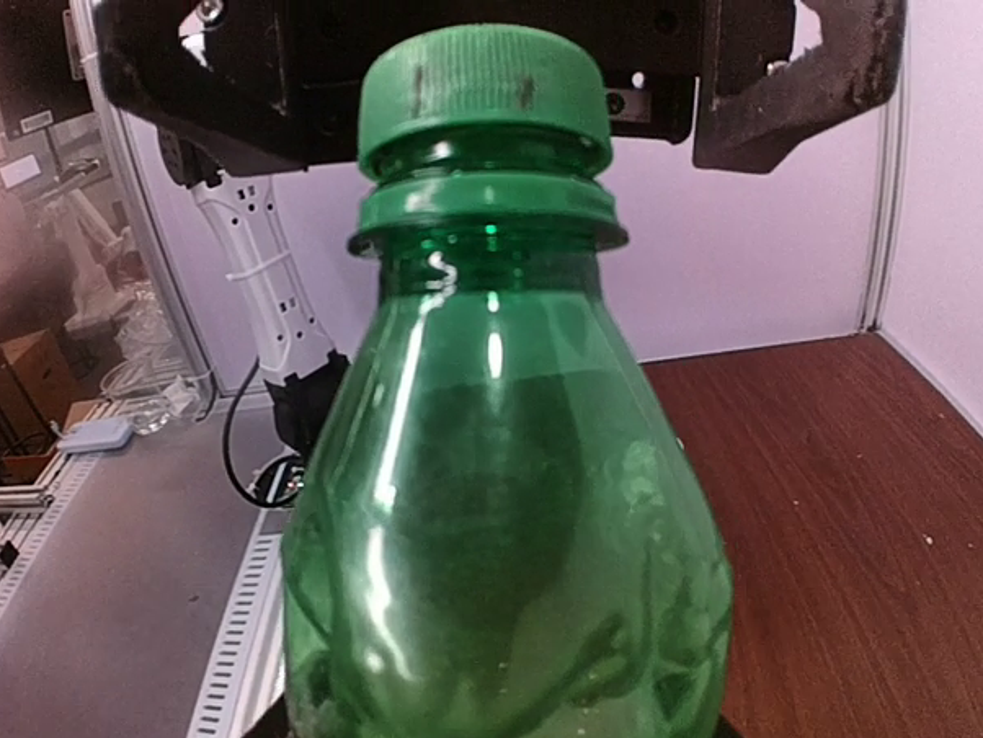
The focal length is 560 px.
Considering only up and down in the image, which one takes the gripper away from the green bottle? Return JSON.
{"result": "down"}
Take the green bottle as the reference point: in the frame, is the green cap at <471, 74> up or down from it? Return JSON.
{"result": "up"}
